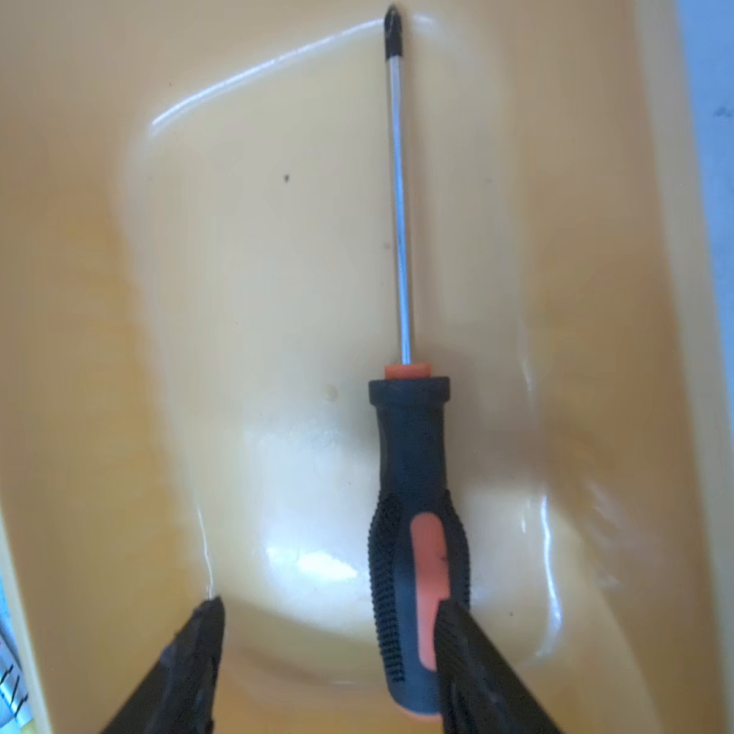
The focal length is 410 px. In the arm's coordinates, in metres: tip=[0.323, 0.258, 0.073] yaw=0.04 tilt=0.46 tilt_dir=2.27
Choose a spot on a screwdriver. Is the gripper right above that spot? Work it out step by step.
Screwdriver: pixel (420, 567)
Going straight down, the gripper lands at: (360, 540)
Offset right in the picture ≈ 0.019 m
Offset up in the picture ≈ -0.001 m
Picture right, in the arm's axes = (cos(yaw), sin(yaw)) = (cos(0.04), sin(0.04)) = (0.999, 0.040)
Picture up, in the arm's axes = (-sin(yaw), cos(yaw)) = (-0.040, 0.999)
Move = offset right · picture right + offset up · picture up = 0.019 · (0.999, 0.040) + (-0.001) · (-0.040, 0.999) = (0.019, 0.000) m
Target = tip + move = (0.323, 0.258) + (0.019, 0.000) = (0.342, 0.258) m
Length of the move = √(0.019² + 0.000²) = 0.019 m
Lined up (within 0.02 m)? 0.019 < 0.02, so yes
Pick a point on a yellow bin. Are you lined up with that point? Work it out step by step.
Yellow bin: pixel (151, 151)
Going straight down, the gripper lands at: (360, 540)
Offset right in the picture ≈ -0.085 m
Offset up in the picture ≈ 0.126 m
Picture right, in the arm's axes = (cos(yaw), sin(yaw)) = (cos(0.04), sin(0.04)) = (0.999, 0.040)
Picture up, in the arm's axes = (-sin(yaw), cos(yaw)) = (-0.040, 0.999)
Move = offset right · picture right + offset up · picture up = -0.085 · (0.999, 0.040) + 0.126 · (-0.040, 0.999) = (-0.090, 0.122) m
Target = tip + move = (0.323, 0.258) + (-0.090, 0.122) = (0.233, 0.380) m
Length of the move = √((-0.090)² + 0.122²) = 0.152 m
Lined up (within 0.02 m)? 0.152 ≥ 0.02, so no
